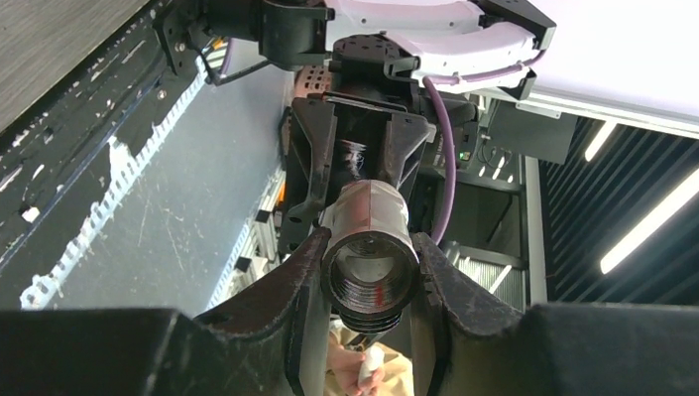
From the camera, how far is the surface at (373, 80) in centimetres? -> 35.0
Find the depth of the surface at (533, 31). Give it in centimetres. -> 46.1
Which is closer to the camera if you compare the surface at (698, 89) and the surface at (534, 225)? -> surface at (698, 89)
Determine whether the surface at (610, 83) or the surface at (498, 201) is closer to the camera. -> surface at (610, 83)
